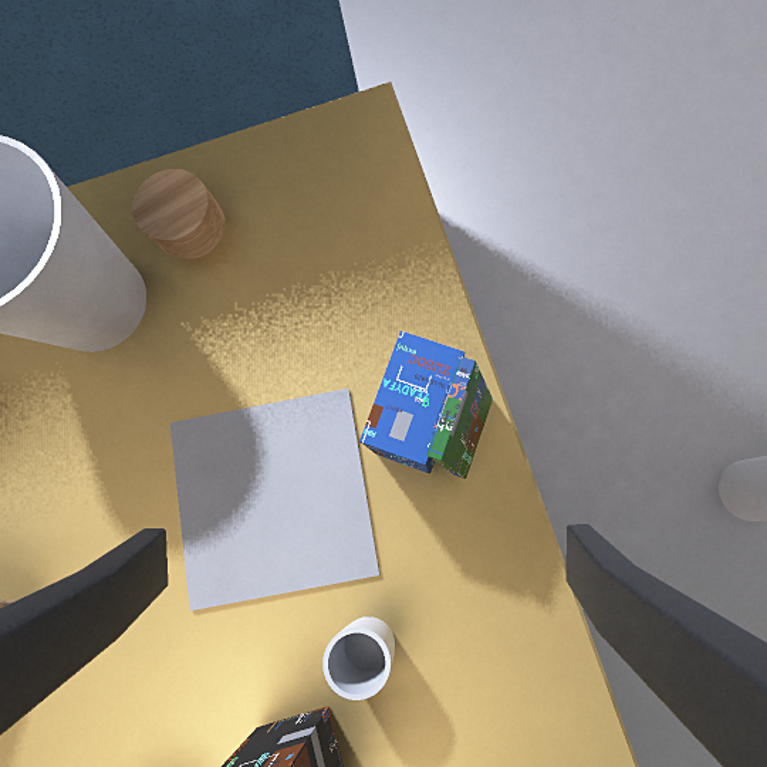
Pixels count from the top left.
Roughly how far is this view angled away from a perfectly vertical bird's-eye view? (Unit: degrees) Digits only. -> 13
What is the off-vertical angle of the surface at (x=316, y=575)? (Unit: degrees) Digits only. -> 90
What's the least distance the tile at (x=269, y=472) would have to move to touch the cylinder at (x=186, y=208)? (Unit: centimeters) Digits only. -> 9.4
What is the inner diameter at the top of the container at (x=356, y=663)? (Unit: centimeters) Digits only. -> 2.6
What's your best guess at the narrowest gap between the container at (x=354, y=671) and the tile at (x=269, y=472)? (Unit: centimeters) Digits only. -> 1.9
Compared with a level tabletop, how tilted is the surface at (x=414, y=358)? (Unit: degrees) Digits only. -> 0
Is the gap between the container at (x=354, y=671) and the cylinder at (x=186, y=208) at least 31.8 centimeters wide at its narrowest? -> No
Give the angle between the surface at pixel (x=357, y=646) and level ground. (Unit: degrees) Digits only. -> 0
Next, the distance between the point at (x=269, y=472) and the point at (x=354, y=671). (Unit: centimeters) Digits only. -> 11.0
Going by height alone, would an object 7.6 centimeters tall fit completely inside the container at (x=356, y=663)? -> No
